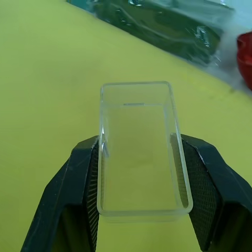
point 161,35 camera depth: 12.6 inches
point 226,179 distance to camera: 2.5 inches
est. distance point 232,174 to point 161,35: 11.8 inches
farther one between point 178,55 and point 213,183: point 178,55
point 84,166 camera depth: 2.7 inches
